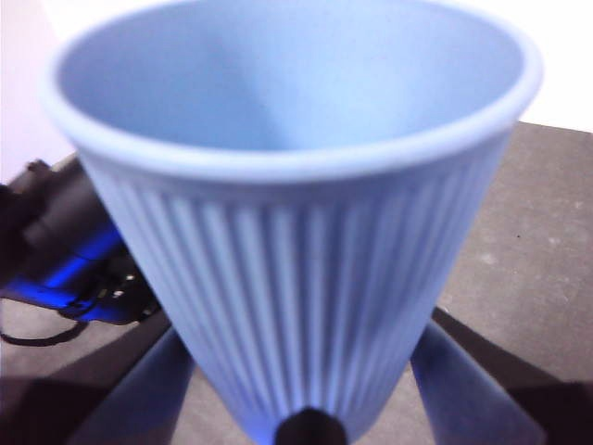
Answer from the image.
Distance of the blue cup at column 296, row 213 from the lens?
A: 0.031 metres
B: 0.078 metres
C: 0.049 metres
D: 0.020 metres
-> C: 0.049 metres
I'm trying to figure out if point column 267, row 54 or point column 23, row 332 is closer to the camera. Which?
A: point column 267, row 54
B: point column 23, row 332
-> A: point column 267, row 54
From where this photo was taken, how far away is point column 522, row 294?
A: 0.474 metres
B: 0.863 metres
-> A: 0.474 metres
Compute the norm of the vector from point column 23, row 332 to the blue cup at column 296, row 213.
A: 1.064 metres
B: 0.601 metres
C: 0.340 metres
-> B: 0.601 metres
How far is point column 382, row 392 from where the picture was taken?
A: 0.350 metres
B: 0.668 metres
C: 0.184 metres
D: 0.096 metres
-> D: 0.096 metres
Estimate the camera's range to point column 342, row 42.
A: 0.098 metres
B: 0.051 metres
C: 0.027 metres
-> A: 0.098 metres
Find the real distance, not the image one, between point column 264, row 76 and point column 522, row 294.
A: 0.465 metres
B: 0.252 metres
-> A: 0.465 metres
